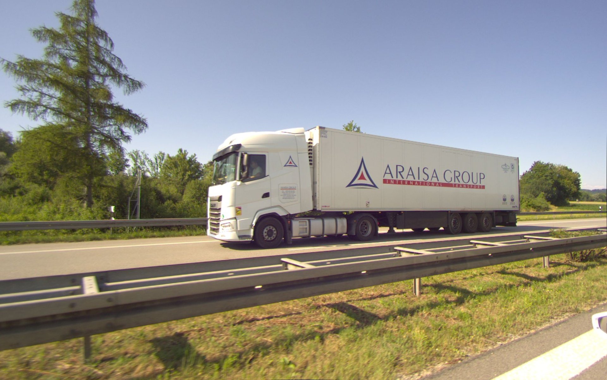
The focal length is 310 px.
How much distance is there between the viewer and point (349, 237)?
13.6m

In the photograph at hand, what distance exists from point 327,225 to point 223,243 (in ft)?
13.4

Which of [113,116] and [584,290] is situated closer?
[584,290]

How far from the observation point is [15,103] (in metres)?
13.0

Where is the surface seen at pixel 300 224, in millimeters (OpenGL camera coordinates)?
(-177, -1046, -10525)

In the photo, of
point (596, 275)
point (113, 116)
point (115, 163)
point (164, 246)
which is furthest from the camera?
point (115, 163)

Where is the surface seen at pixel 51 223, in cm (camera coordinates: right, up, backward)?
(-1188, -139, -1455)

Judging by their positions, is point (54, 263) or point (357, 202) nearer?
point (54, 263)

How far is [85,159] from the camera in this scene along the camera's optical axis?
14.7 m

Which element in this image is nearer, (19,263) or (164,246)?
(19,263)

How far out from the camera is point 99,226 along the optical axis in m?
12.8

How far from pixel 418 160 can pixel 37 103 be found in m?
17.2

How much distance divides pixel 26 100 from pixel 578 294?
19716mm

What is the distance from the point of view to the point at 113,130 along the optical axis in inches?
683

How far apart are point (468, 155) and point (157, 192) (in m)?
50.8

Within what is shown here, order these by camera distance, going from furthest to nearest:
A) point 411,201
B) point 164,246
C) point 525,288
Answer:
point 411,201
point 164,246
point 525,288

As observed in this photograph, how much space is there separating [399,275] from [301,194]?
6.82m

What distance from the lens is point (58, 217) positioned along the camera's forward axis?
51.1 feet

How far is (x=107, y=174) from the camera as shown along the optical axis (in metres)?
14.9

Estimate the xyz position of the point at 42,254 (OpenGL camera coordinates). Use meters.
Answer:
(-8.26, -1.88, -9.76)

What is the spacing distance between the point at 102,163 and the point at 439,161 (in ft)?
52.5

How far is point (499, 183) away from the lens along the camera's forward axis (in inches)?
663

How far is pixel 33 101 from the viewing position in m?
14.0
